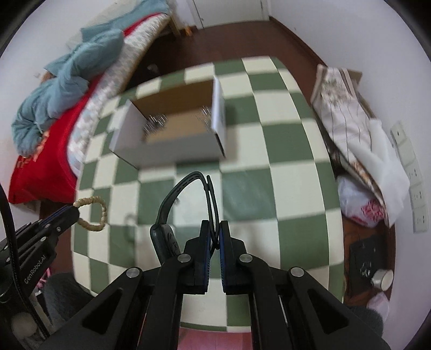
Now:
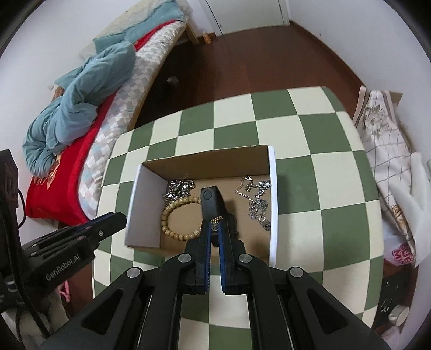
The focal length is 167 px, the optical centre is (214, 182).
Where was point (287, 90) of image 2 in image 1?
[241, 58]
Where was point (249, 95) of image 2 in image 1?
[211, 62]
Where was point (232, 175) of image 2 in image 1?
[194, 107]
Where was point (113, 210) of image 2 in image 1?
[99, 153]
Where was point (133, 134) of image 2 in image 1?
[119, 98]
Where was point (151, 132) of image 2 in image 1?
[135, 93]
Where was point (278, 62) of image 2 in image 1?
[251, 52]
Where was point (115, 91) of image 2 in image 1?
[103, 71]
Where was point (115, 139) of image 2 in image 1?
[102, 106]
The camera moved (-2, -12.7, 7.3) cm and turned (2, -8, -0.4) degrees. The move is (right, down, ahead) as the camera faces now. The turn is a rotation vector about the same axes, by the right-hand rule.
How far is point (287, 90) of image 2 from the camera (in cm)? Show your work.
Same point in image 1: (241, 58)
Lens distortion: too large to triangulate
Depth ≈ 26.5 cm
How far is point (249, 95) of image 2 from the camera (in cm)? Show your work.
Same point in image 1: (211, 62)
Lens distortion: too large to triangulate
Depth ≈ 29.2 cm
